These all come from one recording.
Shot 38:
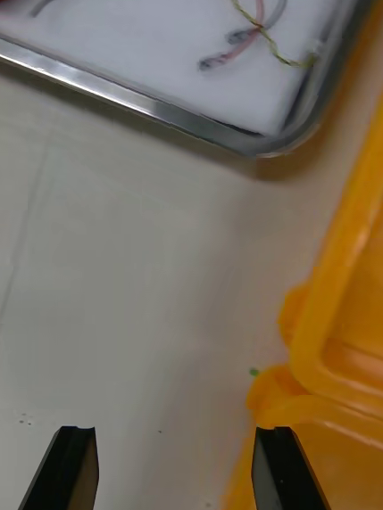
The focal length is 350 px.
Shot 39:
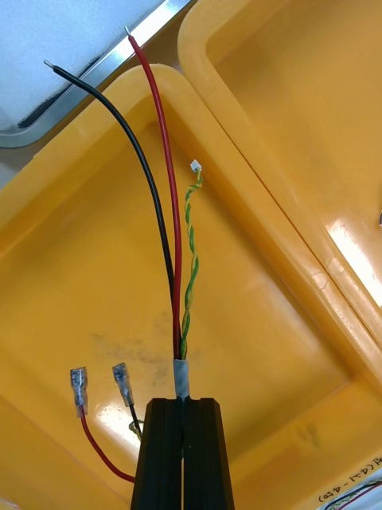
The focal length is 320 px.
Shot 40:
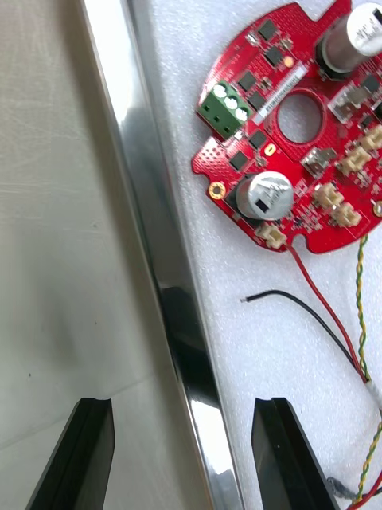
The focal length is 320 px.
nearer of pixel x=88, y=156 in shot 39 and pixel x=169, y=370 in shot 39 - Pixel x=88, y=156 in shot 39
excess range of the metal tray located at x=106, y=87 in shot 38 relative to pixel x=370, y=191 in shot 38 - 5 cm
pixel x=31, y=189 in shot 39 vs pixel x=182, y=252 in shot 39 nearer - Pixel x=31, y=189 in shot 39
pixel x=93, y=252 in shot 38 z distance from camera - 24 cm
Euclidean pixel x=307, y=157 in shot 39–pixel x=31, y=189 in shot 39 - 20 cm
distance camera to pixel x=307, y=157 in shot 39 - 25 cm
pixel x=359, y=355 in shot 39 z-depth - 22 cm
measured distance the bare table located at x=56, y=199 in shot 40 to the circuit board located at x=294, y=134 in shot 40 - 10 cm
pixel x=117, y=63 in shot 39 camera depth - 21 cm
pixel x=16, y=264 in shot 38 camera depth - 25 cm
